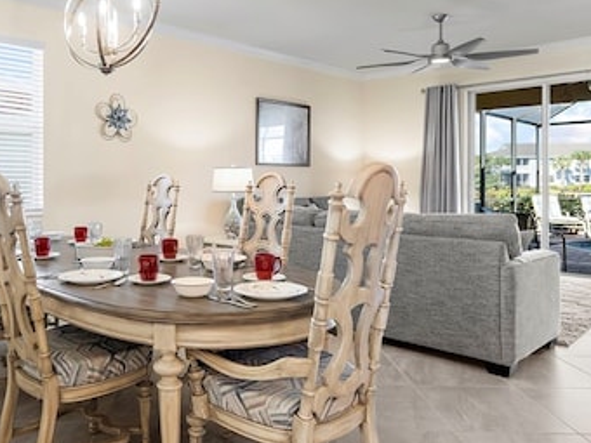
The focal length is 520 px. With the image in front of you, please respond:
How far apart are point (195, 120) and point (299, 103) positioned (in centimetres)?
179

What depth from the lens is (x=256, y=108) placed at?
597cm

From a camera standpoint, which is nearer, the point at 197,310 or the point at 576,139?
the point at 197,310

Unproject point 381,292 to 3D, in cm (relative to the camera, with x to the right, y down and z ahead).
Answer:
(23, 20, 157)

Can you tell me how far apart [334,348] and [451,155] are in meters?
5.74

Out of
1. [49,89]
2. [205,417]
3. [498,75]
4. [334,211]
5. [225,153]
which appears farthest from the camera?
[498,75]

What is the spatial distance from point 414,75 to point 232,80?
277cm

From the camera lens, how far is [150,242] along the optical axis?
3.15 m

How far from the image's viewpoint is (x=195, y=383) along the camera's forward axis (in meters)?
1.62

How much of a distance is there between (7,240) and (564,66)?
634 cm

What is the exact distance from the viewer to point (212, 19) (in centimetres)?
474

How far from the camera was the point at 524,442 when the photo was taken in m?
2.41

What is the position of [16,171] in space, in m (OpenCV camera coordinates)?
(-2.21, -0.40, 3.79)

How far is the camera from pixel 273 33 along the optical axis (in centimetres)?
533

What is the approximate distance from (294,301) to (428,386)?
1590mm

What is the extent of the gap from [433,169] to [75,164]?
4.54 meters

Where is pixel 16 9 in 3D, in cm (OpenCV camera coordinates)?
(-219, -168, 368)

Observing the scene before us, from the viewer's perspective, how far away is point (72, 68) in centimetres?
405

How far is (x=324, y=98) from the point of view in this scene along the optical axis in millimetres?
6967

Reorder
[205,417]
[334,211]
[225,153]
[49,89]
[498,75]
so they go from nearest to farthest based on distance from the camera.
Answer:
[334,211], [205,417], [49,89], [225,153], [498,75]

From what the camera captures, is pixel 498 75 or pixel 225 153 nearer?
pixel 225 153

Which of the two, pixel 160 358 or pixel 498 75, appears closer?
pixel 160 358

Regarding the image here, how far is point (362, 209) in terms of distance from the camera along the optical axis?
1406 mm
